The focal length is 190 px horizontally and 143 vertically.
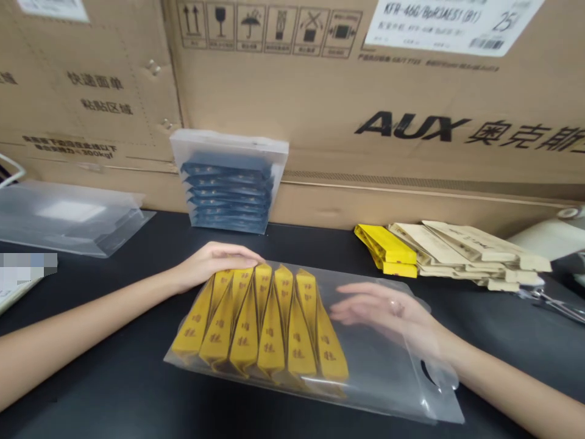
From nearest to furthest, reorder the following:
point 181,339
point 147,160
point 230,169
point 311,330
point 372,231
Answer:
point 181,339, point 311,330, point 230,169, point 147,160, point 372,231

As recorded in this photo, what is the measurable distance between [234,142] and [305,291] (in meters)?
0.256

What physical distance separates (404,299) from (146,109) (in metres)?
0.461

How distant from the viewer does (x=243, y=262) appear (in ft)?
0.773

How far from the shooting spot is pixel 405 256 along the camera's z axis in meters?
0.365

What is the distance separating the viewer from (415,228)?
41.8 cm

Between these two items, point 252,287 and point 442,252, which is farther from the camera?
point 442,252

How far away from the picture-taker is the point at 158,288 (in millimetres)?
192

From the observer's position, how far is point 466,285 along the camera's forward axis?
39.7 cm

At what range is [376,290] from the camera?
0.257 meters

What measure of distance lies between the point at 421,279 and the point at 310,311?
0.283 metres

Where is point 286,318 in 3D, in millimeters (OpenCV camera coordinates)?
(-7, 136, 201)

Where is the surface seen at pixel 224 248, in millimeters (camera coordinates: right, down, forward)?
(-93, 52, 250)

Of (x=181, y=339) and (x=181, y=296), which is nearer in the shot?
(x=181, y=339)

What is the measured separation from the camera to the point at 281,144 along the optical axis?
24.4 centimetres

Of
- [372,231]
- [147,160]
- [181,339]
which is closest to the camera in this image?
[181,339]

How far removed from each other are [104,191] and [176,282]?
29.0 cm

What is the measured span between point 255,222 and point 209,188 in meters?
0.116

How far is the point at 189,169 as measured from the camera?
24.8 cm

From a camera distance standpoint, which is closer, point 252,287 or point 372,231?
point 252,287

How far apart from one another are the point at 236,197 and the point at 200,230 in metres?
0.147

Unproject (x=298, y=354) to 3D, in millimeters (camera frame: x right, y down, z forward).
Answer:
(4, 160, 174)

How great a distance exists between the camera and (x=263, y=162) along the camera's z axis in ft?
0.827
